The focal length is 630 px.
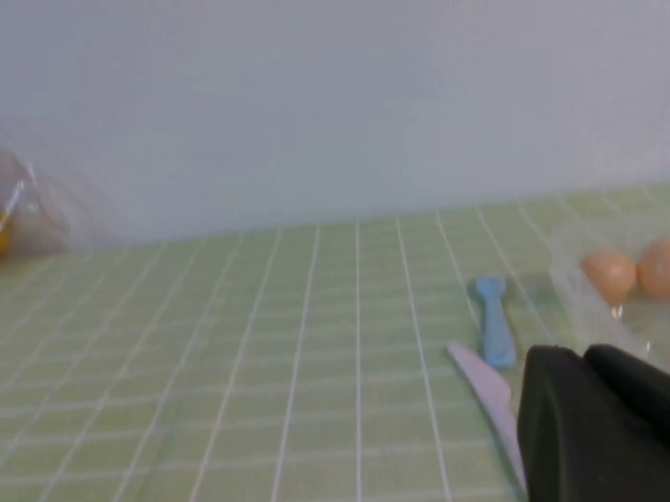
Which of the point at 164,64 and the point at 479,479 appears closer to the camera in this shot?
the point at 479,479

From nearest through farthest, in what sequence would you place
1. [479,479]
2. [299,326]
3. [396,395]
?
1. [479,479]
2. [396,395]
3. [299,326]

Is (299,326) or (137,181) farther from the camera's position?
(137,181)

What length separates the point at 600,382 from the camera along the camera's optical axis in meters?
0.098

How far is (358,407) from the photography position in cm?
41.8

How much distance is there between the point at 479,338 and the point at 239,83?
1.290ft

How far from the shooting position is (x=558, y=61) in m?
0.682

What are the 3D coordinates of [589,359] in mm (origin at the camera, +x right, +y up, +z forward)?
(43, -17, 108)

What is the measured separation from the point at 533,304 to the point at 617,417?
43.8 centimetres

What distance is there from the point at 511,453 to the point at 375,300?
0.222 meters

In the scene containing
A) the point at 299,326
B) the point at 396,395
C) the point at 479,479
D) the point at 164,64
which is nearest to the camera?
the point at 479,479

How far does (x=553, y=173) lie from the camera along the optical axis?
2.407 feet

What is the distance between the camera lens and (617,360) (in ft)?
0.350

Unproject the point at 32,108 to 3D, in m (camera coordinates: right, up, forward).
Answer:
(-0.339, 0.168, 0.718)

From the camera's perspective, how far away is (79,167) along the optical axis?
74.9 centimetres

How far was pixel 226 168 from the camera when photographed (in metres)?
0.740

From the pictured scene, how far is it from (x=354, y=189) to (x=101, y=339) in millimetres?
329

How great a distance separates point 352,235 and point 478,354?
28.5 cm

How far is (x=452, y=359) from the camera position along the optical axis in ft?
1.484

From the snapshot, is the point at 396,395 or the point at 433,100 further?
the point at 433,100

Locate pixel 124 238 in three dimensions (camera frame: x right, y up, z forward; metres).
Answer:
(-0.261, 0.023, 0.787)

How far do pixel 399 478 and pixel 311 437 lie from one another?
0.068 meters

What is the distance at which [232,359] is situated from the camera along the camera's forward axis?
499mm
